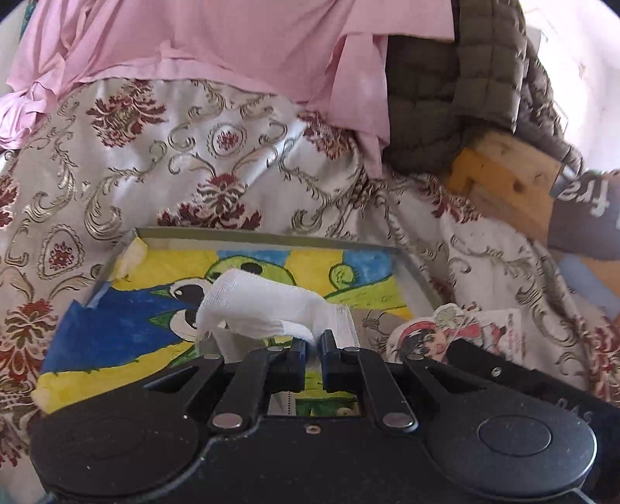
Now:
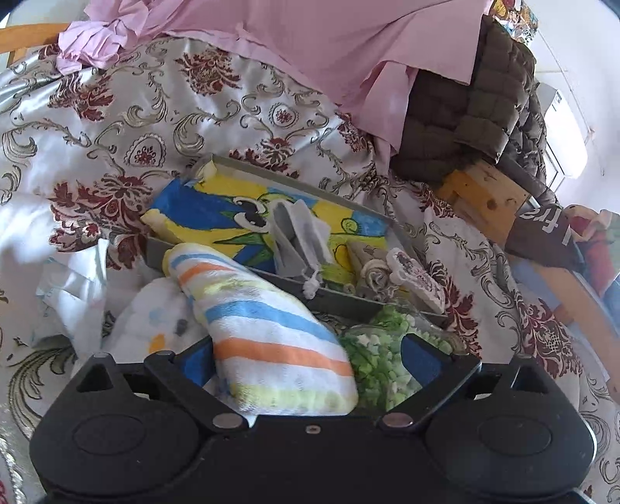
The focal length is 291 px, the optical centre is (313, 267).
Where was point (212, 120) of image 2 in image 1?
[133, 178]
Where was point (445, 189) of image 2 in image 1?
[457, 177]
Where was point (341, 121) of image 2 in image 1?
[306, 124]
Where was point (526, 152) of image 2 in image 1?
[538, 108]
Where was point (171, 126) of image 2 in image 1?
[81, 205]
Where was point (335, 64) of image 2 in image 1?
[290, 57]
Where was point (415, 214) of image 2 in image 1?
[428, 224]
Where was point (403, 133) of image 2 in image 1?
[390, 118]
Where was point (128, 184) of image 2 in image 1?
[33, 316]
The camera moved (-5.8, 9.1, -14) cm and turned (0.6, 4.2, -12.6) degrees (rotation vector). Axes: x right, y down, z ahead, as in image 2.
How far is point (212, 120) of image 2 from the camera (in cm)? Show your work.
In image 1: (133, 178)
Lens distortion: too large to triangulate
Depth ≈ 44.5 cm
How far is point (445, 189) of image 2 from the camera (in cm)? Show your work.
In image 1: (457, 177)
Lens distortion: too large to triangulate
Depth ≈ 73.0 cm
